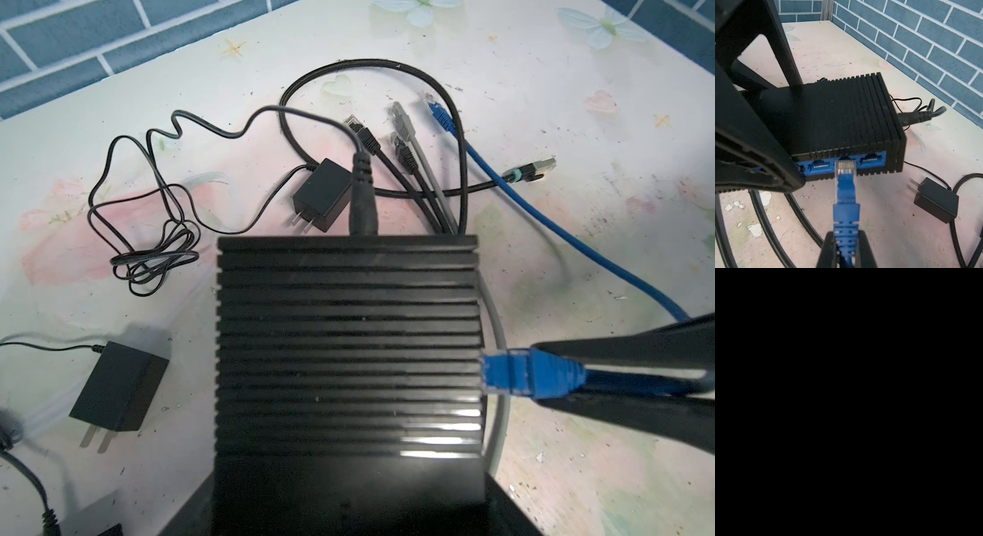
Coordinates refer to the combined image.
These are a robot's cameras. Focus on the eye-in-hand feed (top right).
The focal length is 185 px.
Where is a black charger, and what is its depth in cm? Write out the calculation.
Position in the image: (935, 204)
Opposite edges: (925, 210), (941, 185)
Size in pixels = sqrt((941 - 925)^2 + (210 - 185)^2) = 30 px
Physical size: about 4.0 cm
Distance = focal length * physical size / size in pixels = 185 * 4.0 / 30 = 24.7 cm
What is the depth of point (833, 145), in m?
0.096
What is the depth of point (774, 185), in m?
0.100
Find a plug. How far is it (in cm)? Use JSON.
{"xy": [846, 180], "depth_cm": 9.9}
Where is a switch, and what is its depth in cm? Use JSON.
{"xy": [833, 117], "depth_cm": 11.0}
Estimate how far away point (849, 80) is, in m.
0.133
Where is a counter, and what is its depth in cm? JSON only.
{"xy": [946, 148], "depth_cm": 36.2}
